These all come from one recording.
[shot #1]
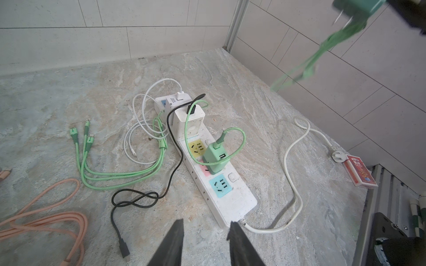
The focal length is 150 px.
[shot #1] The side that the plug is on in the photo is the right.
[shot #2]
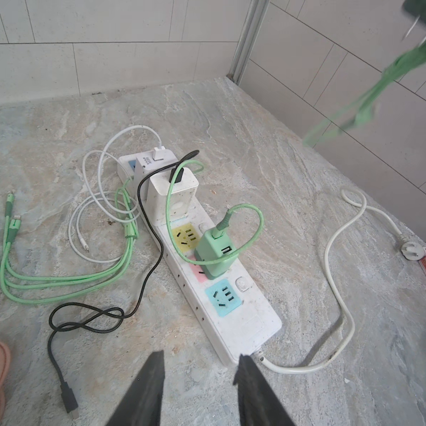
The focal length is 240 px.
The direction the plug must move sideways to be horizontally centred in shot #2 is left.
